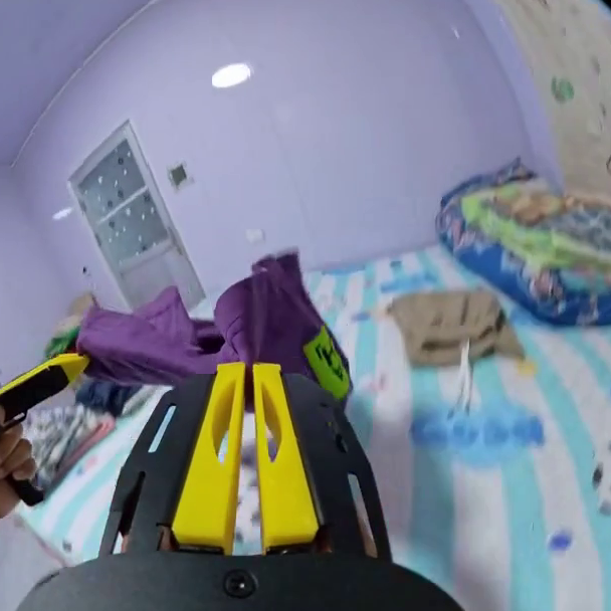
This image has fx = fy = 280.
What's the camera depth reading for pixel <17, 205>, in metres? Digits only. 2.00
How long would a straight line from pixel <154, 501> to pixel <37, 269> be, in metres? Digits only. 3.55
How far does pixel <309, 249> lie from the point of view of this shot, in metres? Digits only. 1.74
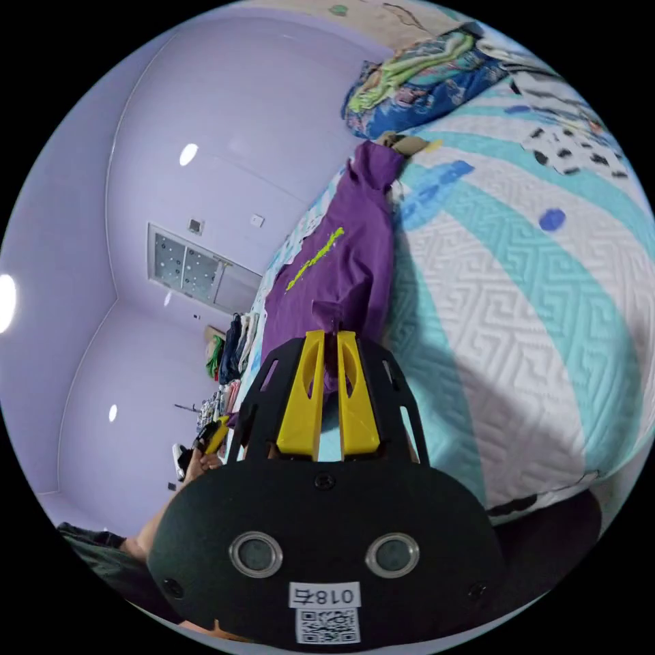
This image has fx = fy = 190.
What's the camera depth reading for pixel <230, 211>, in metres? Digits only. 1.38
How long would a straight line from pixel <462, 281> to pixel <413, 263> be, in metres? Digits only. 0.08
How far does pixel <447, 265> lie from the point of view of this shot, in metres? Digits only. 0.17
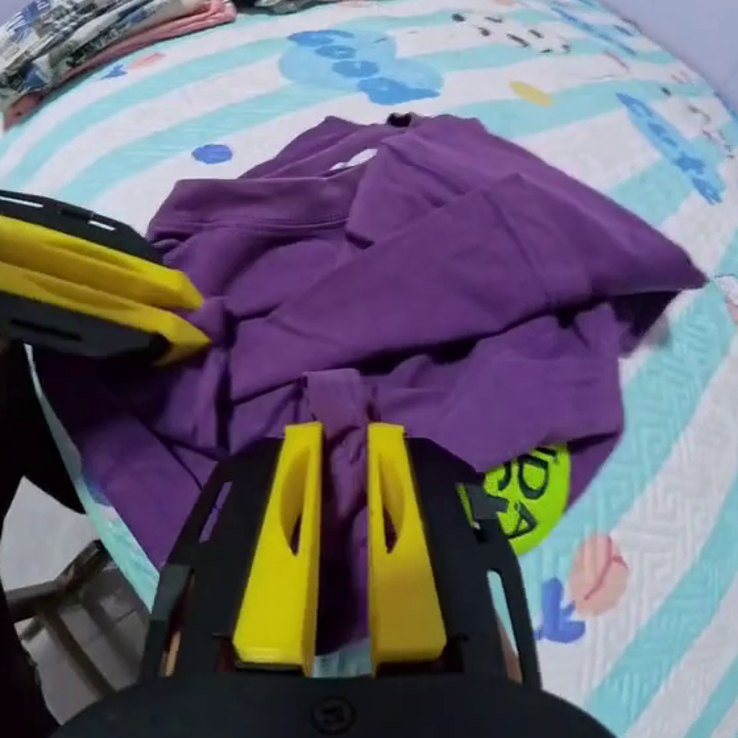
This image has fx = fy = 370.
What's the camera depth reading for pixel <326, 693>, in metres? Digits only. 0.04
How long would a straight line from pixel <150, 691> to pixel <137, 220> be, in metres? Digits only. 0.32
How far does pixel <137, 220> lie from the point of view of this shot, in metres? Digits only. 0.26
